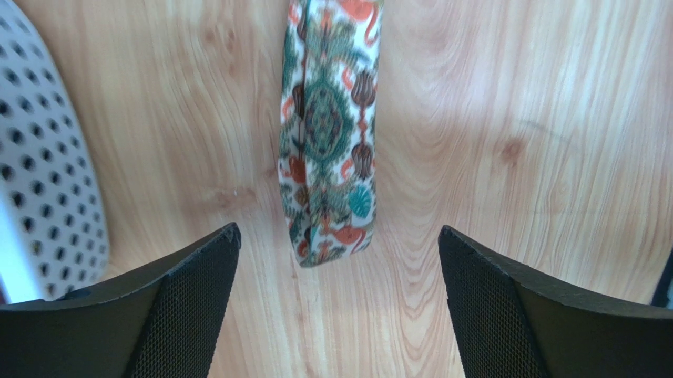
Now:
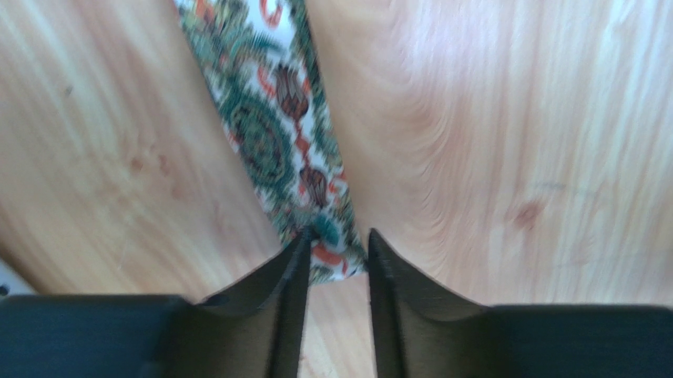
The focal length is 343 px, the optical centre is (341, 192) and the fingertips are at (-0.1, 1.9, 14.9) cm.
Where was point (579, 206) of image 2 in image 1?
[554, 150]
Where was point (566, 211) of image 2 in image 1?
[543, 154]
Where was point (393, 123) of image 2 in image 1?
[417, 41]
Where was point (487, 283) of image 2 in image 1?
[472, 218]
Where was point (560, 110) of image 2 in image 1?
[544, 54]
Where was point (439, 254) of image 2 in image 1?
[435, 177]
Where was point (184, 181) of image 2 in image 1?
[242, 58]
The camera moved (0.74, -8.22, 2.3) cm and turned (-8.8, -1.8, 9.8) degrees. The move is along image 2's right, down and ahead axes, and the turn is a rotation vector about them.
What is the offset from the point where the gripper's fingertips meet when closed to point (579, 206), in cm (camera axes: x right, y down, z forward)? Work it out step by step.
In image 1: (554, 150)
Lens distortion: small
Without the rotation = (554, 150) rotated by (8.8, 1.8, -9.8) degrees = (563, 54)
Shift in y = 54 - 206 = -152 px
Pixels from centre = 54 - 192 = -138 px
Depth = (focal length * move down - pixels from centre * move ahead) / shift = (343 * (-8.22) - (-138) * 2.3) / (-152) = (-2819.46 - (-317.4)) / (-152) = -2502.06 / (-152) = 16.5 cm
Right of the camera = (x - centre x) * depth / focal length = (579 - 341) * 16.5 / 343 = 11.4 cm
Down from the camera = (y - centre y) * depth / focal length = (206 - 192) * 16.5 / 343 = 0.7 cm
Offset = (right, down, depth) - fingertips = (11.4, 0.7, 16.5) - (-0.1, 1.9, 14.9) = (11.5, -1.2, 1.6) cm
Between the fingers? no
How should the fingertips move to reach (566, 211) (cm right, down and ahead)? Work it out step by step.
In image 1: (543, 154)
Lens distortion: small
Without the rotation = (543, 154) rotated by (8.8, 1.8, -9.8) degrees = (551, 61)
Shift in y = 61 - 211 = -150 px
Pixels from centre = 61 - 192 = -131 px
Depth = (focal length * move down - pixels from centre * move ahead) / shift = (343 * (-8.22) - (-131) * 2.3) / (-150) = (-2819.46 - (-301.3)) / (-150) = -2518.16 / (-150) = 16.8 cm
Right of the camera: about 11.2 cm
Down from the camera: about 0.9 cm
Offset = (right, down, depth) - fingertips = (11.2, 0.9, 16.8) - (-0.1, 1.9, 14.9) = (11.3, -1.0, 1.9) cm
Between the fingers? no
